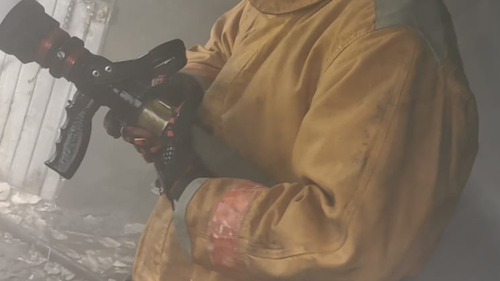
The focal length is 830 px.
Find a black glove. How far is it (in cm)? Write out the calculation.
Pixel: (172, 137)
Edges: (168, 75), (170, 201)
Size in the image = sqrt((170 - 168)**2 + (201 - 75)**2) = 126 px
Real size ~ 19.6 cm
Depth = focal length * real size / size in the image = 830 * 19.6 / 126 = 129.1 cm
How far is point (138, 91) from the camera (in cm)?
136.1
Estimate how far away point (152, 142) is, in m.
1.302
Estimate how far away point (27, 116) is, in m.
1.792
